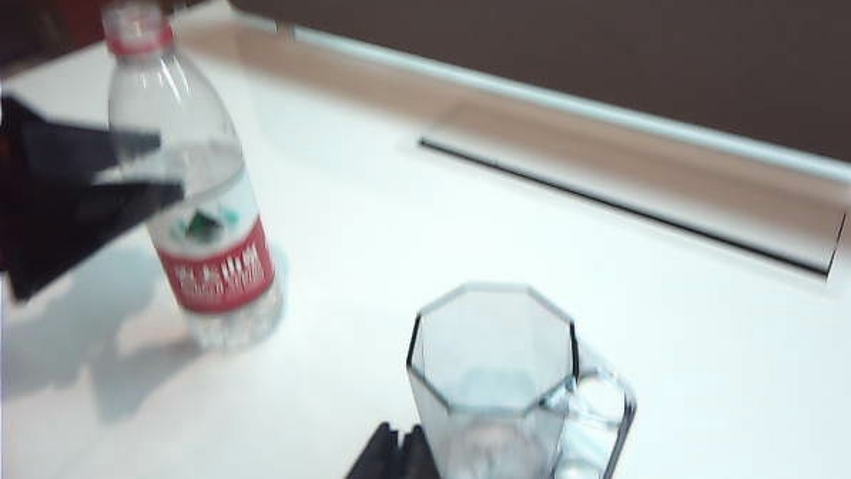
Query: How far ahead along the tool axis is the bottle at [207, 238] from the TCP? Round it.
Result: approx. 24cm
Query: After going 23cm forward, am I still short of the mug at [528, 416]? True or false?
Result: false
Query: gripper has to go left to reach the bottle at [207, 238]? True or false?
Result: true
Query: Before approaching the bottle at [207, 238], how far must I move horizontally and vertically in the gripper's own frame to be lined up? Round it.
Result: left 14cm, then down 13cm
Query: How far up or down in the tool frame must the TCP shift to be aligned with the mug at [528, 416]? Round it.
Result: down 14cm
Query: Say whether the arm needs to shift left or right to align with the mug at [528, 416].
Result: right
